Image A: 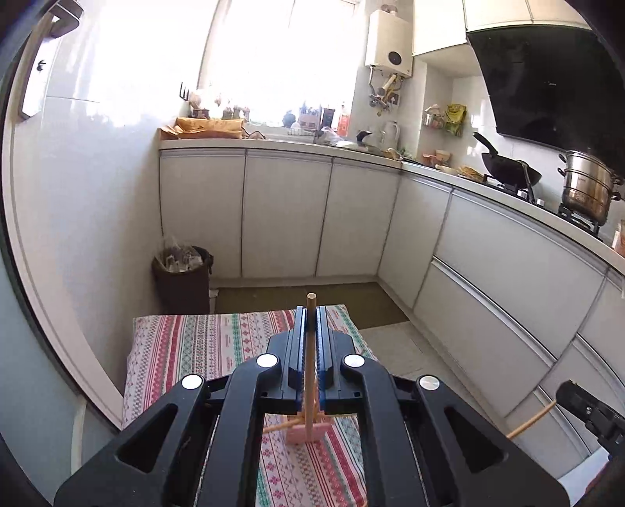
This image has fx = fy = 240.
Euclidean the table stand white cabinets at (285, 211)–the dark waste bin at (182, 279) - 0.560 m.
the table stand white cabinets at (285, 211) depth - 1.115 m.
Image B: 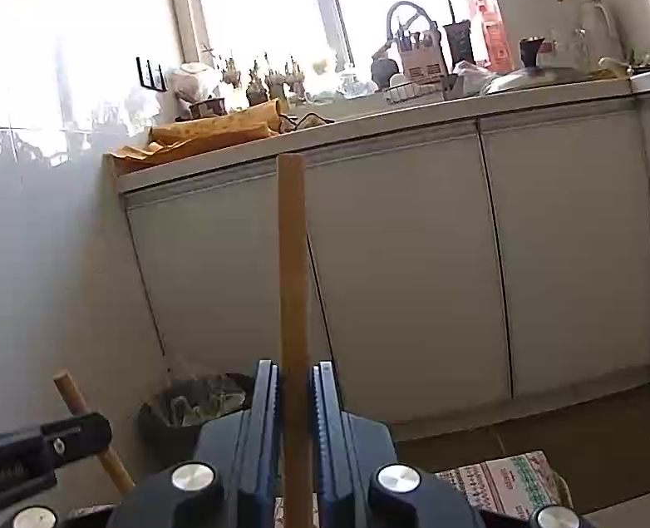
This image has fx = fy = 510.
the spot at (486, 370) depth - 1.122 m.
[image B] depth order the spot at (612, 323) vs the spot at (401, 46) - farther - The spot at (401, 46).
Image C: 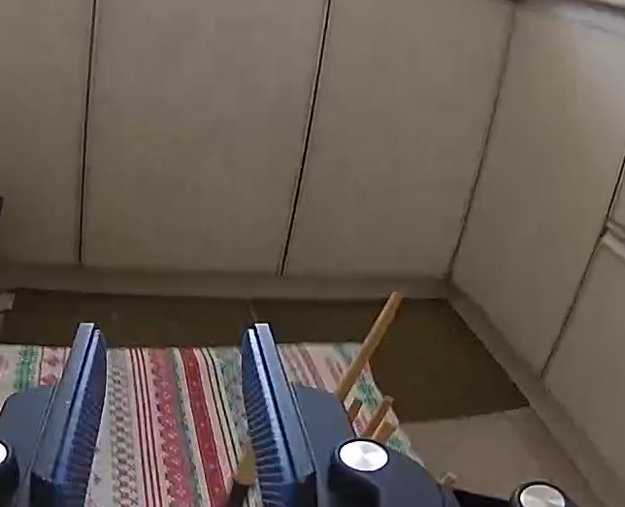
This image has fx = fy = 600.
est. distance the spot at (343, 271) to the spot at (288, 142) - 0.324 m.
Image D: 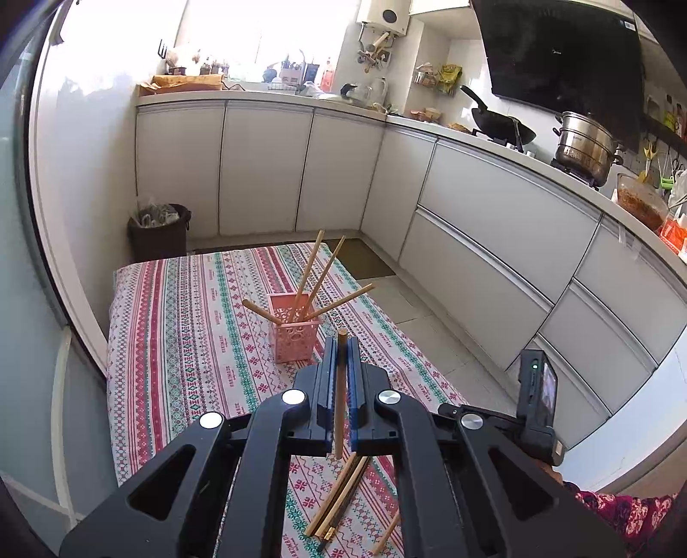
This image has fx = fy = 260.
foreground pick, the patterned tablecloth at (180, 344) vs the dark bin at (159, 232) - The patterned tablecloth.
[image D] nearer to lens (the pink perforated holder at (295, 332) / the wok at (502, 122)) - The pink perforated holder.
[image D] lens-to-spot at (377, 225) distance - 1.409 m.
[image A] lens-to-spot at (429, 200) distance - 0.998 m.
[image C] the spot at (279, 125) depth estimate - 1.059 m.
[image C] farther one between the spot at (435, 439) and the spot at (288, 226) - The spot at (288, 226).
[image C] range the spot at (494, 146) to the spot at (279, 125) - 0.460 m.
